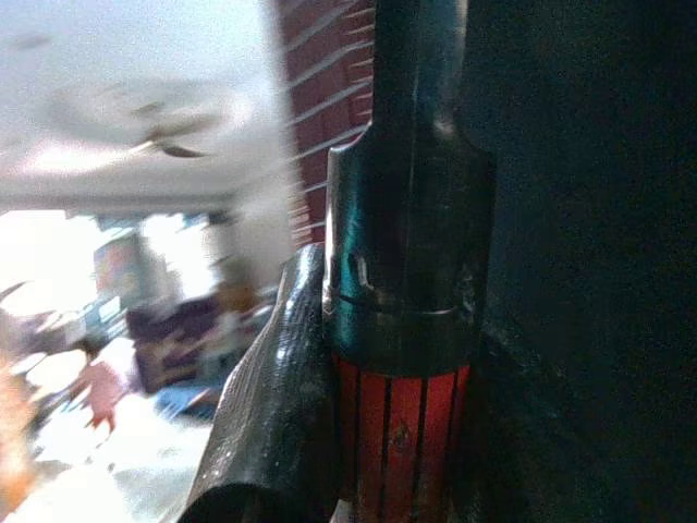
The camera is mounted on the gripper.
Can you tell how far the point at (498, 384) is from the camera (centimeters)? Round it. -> 6
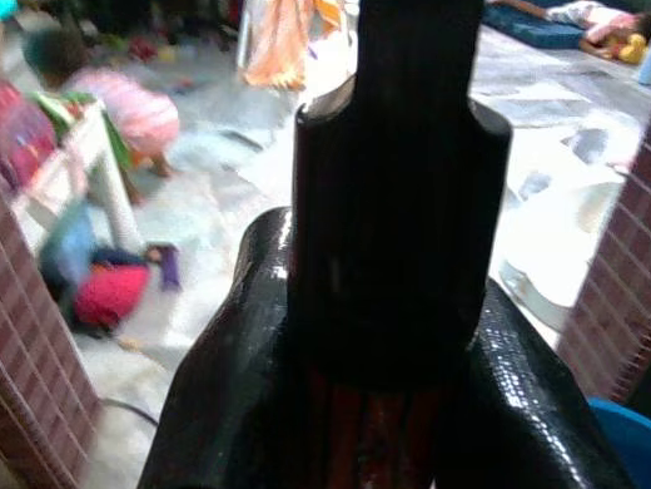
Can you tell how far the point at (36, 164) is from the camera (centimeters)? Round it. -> 86
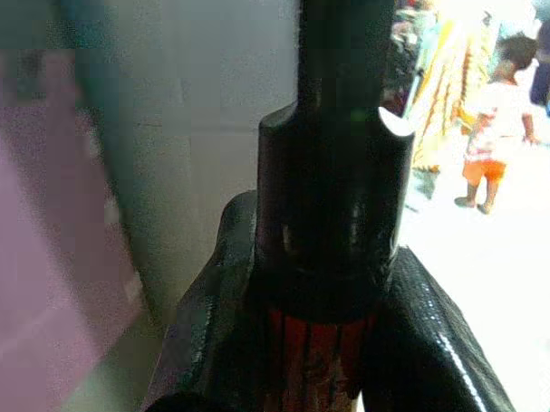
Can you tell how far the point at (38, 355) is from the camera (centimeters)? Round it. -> 47
